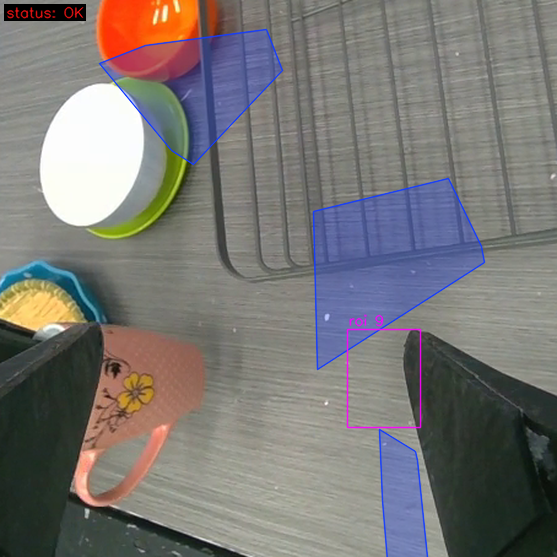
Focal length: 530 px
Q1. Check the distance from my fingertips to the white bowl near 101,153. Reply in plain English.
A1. Measured from the fingertips, the white bowl near 101,153 is 32.7 cm away.

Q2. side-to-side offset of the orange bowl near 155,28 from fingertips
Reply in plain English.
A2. The side offset from the fingertips to the orange bowl near 155,28 works out to 9.0 cm to the left.

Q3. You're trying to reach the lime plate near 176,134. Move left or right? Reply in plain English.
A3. To reach the lime plate near 176,134, the hand has to go left.

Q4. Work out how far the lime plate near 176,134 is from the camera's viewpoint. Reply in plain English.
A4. The depth of the lime plate near 176,134 is 45.6 cm.

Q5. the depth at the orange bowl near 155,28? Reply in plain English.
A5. Looking through the camera, the orange bowl near 155,28 is about 46.3 cm away.

